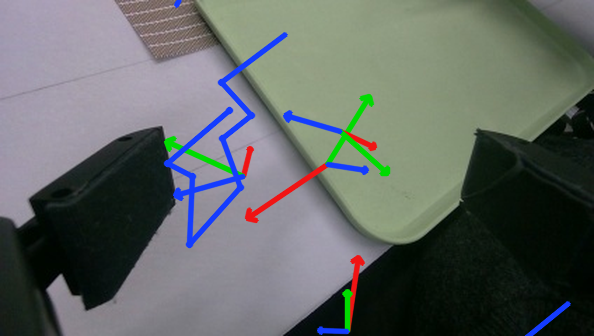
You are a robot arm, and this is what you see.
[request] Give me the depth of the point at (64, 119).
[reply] 18.0 centimeters
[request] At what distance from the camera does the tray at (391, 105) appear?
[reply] 24.9 centimeters
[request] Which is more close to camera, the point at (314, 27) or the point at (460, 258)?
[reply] the point at (460, 258)
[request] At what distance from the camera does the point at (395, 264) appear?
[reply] 24.6 centimeters
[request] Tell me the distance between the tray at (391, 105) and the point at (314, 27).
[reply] 9.9 centimeters
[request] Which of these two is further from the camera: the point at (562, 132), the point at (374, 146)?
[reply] the point at (562, 132)
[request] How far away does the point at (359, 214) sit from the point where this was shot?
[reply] 19.7 centimeters
